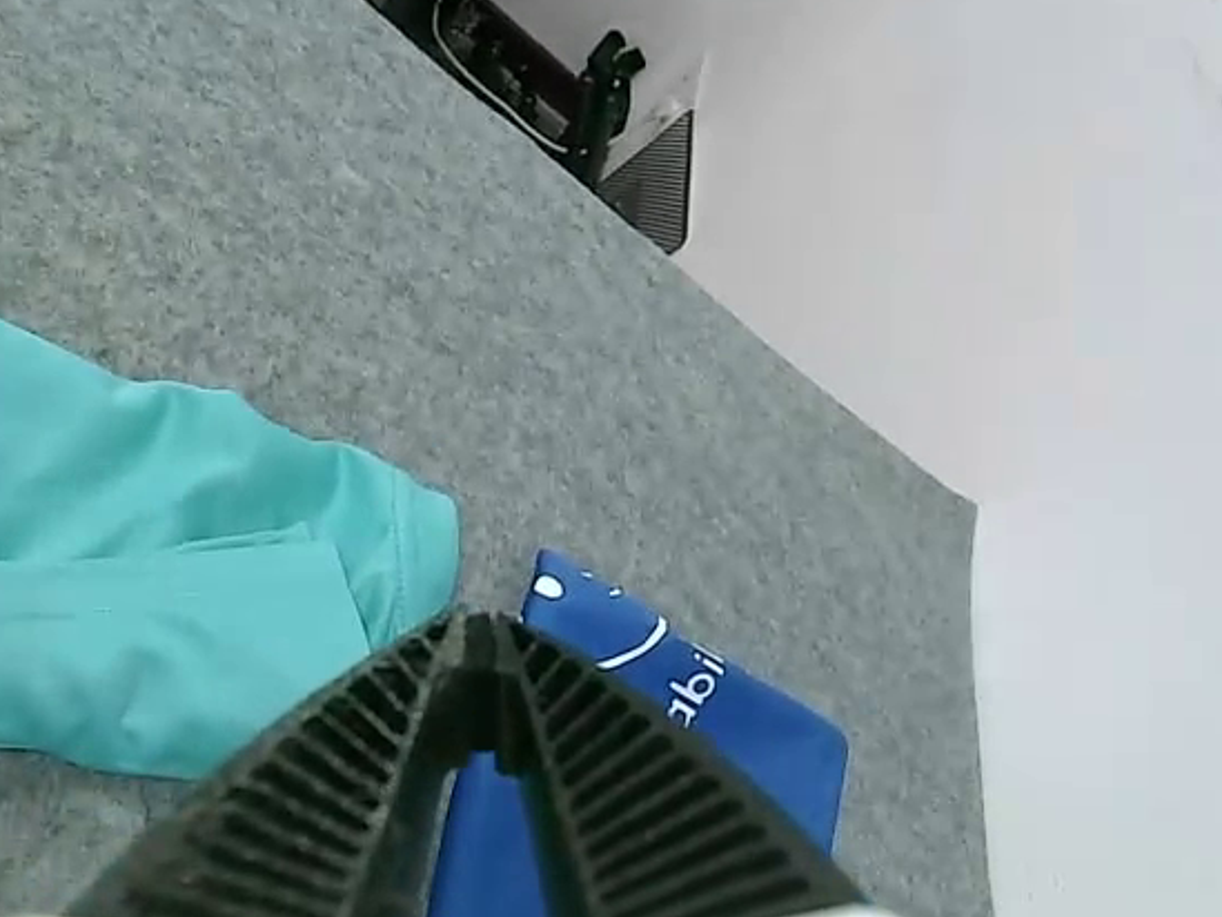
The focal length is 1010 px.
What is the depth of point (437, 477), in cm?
41.3
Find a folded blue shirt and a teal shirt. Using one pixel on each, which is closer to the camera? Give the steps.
Folded blue shirt: pixel (769, 760), depth: about 45.0 cm
Teal shirt: pixel (132, 593), depth: about 31.0 cm
Comparison: 31.0 < 45.0
Answer: teal shirt
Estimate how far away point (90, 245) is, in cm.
35.7
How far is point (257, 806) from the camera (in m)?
0.095
